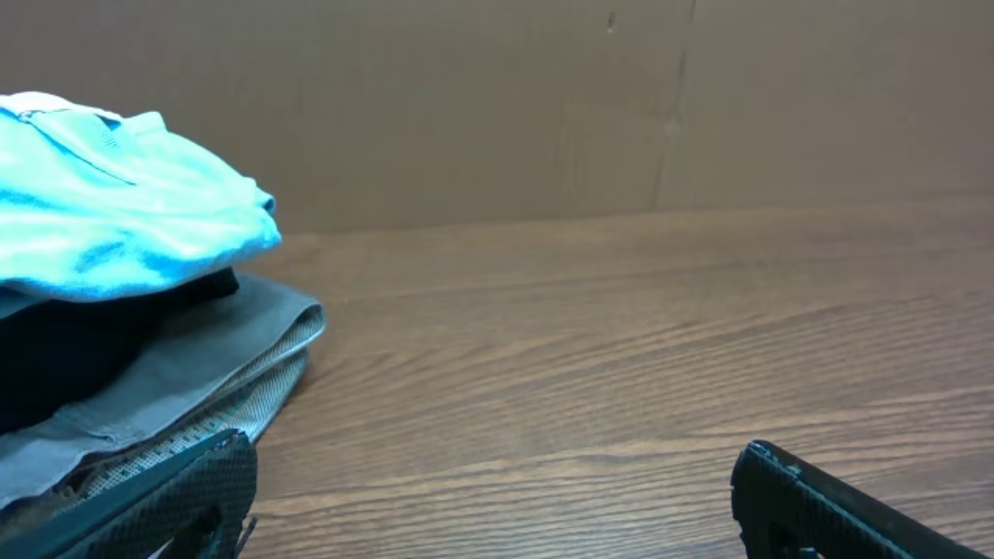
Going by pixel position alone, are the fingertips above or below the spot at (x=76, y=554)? above
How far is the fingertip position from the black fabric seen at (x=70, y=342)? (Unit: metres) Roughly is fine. about 0.23 m
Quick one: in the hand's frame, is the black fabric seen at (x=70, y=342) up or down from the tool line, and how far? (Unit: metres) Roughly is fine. down by 0.05 m
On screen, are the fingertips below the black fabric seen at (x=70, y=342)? yes
